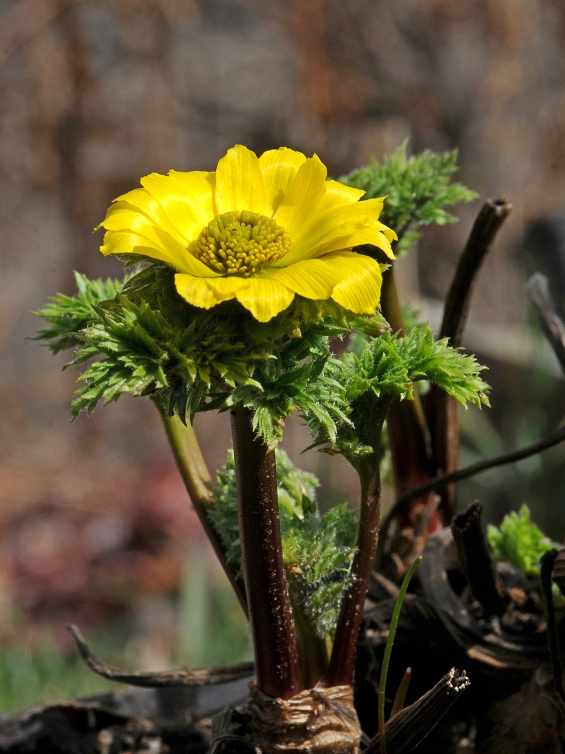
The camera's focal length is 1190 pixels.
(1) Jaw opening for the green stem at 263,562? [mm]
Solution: For the green stem at 263,562, the width is 7 millimetres.
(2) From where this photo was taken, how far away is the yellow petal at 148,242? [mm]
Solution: The yellow petal at 148,242 sits 196 millimetres from the camera.
